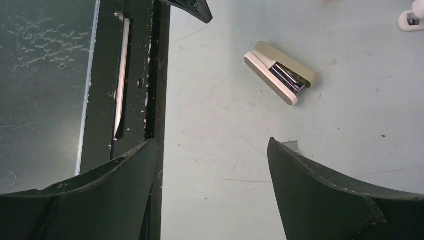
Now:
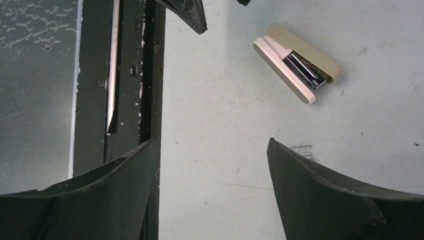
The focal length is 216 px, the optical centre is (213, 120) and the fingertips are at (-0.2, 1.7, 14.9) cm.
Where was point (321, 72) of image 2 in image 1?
[300, 78]
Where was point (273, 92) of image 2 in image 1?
[262, 97]
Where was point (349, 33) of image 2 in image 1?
[321, 49]
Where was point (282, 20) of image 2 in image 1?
[267, 39]
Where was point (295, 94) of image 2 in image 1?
[280, 98]
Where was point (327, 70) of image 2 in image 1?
[305, 76]
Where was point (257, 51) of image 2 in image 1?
[247, 63]
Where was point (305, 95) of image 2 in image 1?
[289, 97]
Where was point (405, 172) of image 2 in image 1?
[376, 160]
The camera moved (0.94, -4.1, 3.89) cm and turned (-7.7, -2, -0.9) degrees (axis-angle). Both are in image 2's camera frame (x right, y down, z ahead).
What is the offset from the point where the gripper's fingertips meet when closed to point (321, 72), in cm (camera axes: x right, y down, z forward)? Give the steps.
Match in image 1: (300, 78)
Lens distortion: small
Without the rotation = (300, 78) rotated by (7.7, 2, 0.9) degrees = (313, 47)
Parallax in y = 47 − 72 = -25 px
Pixels from centre = 47 − 120 = -73 px
Depth = (focal length × move down − pixels from centre × move ahead) ÷ parallax = (216 × (-4.1) − (-73) × 3.89) ÷ (-25) = (-885.6 − (-283.97)) ÷ (-25) = -601.63 ÷ (-25) = 24.1 cm
Right of the camera = (x − centre x) × depth ÷ focal length = (321 − 213) × 24.1 ÷ 216 = 12.1 cm
Down from the camera = (y − centre y) × depth ÷ focal length = (72 − 120) × 24.1 ÷ 216 = -5.4 cm
From the fingertips = (right, down, depth) − fingertips = (12.1, -5.4, 24.1) − (-0.2, 1.7, 14.9) = (12.3, -7.1, 9.2) cm
Between the fingers? no
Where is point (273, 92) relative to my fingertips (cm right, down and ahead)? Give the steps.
Match in image 1: (262, 97)
Lens distortion: small
Without the rotation = (262, 97) rotated by (7.7, 2, 0.9) degrees = (272, 68)
Parallax in y = 68 − 92 = -24 px
Pixels from centre = 68 − 120 = -52 px
Depth = (focal length × move down − pixels from centre × move ahead) ÷ parallax = (216 × (-4.1) − (-52) × 3.89) ÷ (-24) = (-885.6 − (-202.28)) ÷ (-24) = -683.32 ÷ (-24) = 28.5 cm
Right of the camera = (x − centre x) × depth ÷ focal length = (273 − 213) × 28.5 ÷ 216 = 7.9 cm
Down from the camera = (y − centre y) × depth ÷ focal length = (92 − 120) × 28.5 ÷ 216 = -3.7 cm
From the fingertips = (right, down, depth) − fingertips = (7.9, -3.7, 28.5) − (-0.2, 1.7, 14.9) = (8.1, -5.4, 13.6) cm
Between the fingers? no
